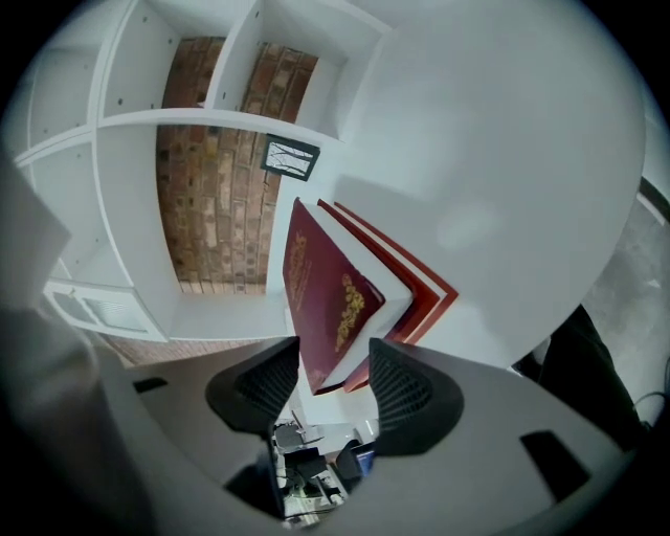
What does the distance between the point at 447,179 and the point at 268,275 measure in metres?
0.733

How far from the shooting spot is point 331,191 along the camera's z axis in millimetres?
312

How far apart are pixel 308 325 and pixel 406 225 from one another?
0.138 m

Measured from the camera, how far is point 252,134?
40.4 centimetres

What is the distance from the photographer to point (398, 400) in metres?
0.060

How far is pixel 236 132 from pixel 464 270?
0.663m

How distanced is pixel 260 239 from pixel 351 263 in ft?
2.175

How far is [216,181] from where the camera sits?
1.490 feet

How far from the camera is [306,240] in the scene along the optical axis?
148 mm

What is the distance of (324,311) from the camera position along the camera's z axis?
0.405 feet

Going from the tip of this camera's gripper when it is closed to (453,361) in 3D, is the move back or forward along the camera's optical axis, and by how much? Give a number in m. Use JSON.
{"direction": "back", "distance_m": 0.054}

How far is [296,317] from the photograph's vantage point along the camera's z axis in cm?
16.5

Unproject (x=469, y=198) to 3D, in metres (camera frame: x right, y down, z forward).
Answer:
(0.104, -0.051, 0.094)

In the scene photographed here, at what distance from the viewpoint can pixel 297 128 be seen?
0.225 metres

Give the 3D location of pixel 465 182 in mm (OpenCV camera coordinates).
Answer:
(104, -65, 95)

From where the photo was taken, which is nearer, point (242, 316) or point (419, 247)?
point (419, 247)

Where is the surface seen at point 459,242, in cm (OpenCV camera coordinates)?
(9.8, -1.8, 10.4)

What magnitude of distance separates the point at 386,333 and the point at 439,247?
0.278 ft

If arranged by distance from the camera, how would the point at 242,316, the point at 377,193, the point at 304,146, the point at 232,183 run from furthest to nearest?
the point at 242,316, the point at 232,183, the point at 304,146, the point at 377,193

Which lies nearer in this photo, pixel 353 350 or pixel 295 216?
pixel 353 350

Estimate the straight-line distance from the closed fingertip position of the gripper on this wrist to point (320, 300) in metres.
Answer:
0.031

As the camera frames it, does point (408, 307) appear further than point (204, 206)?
No

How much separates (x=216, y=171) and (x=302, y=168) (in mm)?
315

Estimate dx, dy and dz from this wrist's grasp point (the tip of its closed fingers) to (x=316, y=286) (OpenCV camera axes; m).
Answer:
(-0.007, -0.035, 0.026)

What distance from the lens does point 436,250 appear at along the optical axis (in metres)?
0.122

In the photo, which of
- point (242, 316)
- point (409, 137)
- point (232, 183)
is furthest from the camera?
point (242, 316)

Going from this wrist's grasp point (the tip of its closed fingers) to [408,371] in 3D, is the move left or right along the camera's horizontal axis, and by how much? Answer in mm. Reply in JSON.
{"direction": "right", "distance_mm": 40}
